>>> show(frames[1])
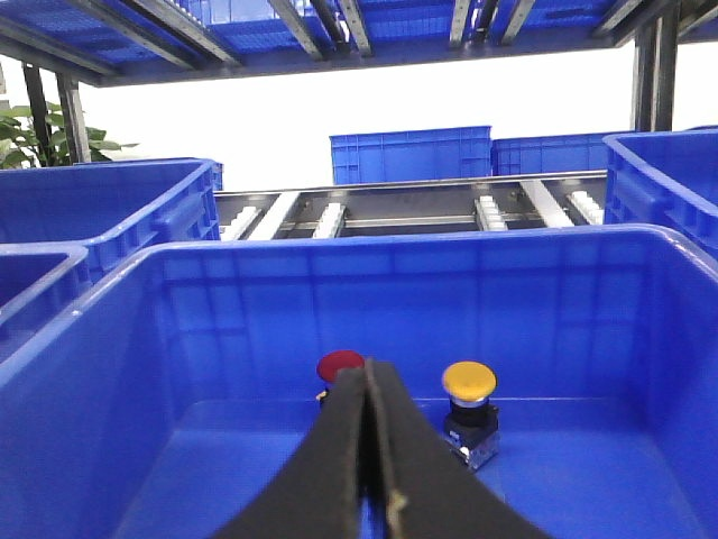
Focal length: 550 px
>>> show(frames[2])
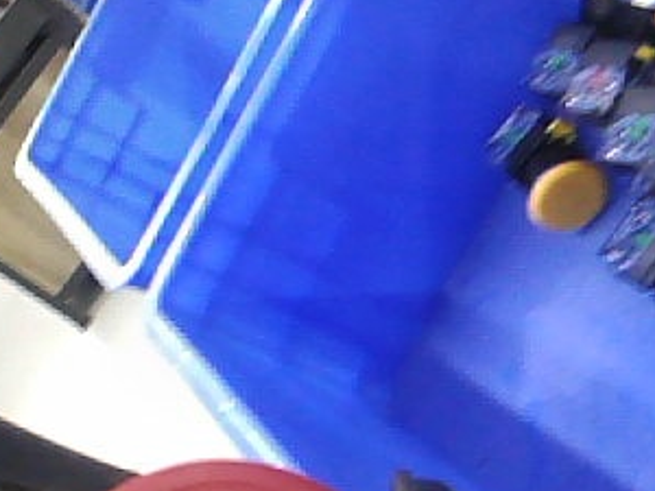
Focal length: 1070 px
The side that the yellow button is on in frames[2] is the right.
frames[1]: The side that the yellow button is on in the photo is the right.
